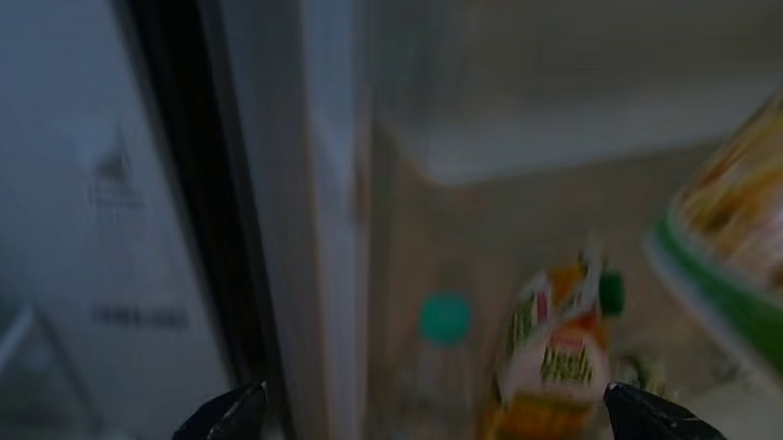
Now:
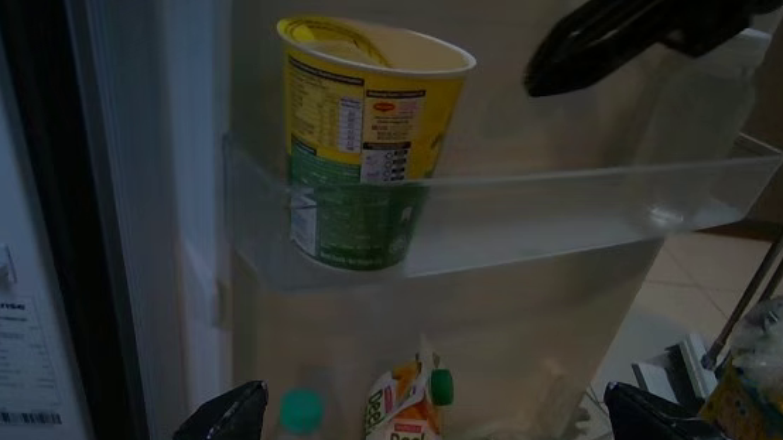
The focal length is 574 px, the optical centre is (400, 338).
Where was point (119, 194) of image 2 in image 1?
[236, 57]
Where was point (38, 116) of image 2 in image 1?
out of view
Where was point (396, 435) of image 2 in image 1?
[552, 349]
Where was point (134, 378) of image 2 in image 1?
[262, 279]
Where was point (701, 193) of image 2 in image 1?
out of view
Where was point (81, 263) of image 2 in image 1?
[198, 148]
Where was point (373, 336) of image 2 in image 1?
[529, 232]
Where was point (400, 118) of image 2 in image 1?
out of view
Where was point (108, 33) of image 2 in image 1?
out of view
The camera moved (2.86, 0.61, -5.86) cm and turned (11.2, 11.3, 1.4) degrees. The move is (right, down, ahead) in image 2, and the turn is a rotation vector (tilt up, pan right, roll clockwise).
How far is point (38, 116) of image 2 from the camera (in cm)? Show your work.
Match in image 1: out of view, so can't triangulate
Estimated depth ≈ 27.8 cm
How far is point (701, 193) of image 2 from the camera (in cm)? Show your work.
Match in image 1: out of view, so can't triangulate
Estimated depth ≈ 42.2 cm
